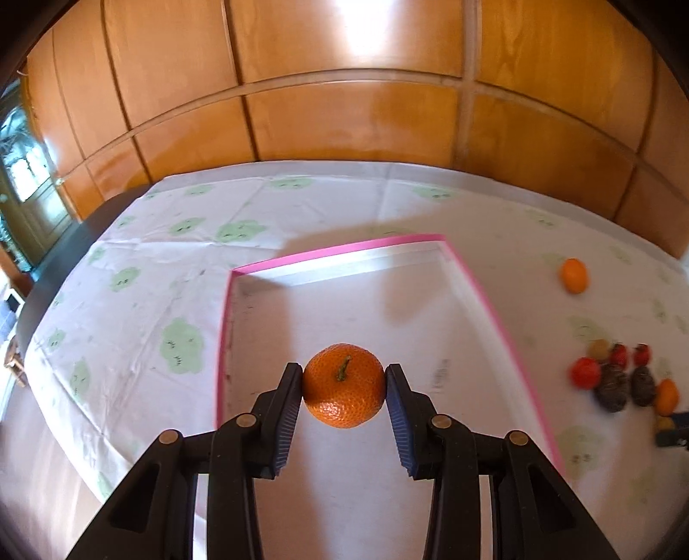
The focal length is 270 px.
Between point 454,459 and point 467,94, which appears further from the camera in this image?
point 467,94

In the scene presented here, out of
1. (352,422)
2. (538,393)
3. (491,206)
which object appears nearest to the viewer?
(352,422)

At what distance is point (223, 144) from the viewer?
0.444 metres

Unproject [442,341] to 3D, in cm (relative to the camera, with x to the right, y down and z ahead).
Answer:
(7.5, 3.1, 18.6)

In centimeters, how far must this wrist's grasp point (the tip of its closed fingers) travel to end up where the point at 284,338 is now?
8.0

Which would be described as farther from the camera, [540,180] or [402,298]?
[540,180]

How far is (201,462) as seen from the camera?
6.1 cm

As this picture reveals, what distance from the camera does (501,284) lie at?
224mm

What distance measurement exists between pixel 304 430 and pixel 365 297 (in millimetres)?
115

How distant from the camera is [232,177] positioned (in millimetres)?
409

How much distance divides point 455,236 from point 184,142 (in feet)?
1.946

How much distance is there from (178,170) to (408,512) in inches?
29.51

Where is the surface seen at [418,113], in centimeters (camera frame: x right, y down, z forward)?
(12.1, -29.7, 33.2)

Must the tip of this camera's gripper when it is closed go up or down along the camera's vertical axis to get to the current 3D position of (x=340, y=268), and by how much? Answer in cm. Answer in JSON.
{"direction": "up", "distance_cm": 6.2}

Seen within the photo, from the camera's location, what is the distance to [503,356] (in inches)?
6.02

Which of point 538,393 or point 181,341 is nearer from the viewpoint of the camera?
point 538,393

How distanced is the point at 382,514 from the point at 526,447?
10.6 centimetres

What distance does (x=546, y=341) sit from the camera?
0.182m

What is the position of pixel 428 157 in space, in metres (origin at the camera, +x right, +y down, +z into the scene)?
(0.148, -0.245, 0.389)

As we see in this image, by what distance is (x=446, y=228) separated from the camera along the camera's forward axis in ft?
0.907

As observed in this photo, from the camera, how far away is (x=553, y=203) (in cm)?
32.5

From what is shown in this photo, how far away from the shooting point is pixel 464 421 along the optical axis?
0.148 metres

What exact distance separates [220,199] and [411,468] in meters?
0.416

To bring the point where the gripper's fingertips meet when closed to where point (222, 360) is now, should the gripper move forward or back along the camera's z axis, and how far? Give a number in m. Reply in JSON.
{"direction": "forward", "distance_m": 0.032}

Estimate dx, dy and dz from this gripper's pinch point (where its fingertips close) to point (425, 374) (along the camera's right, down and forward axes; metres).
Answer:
(0.058, 0.016, 0.041)

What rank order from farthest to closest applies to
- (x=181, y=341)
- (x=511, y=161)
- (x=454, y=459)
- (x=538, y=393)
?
1. (x=511, y=161)
2. (x=181, y=341)
3. (x=538, y=393)
4. (x=454, y=459)

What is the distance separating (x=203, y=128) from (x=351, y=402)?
0.591 m
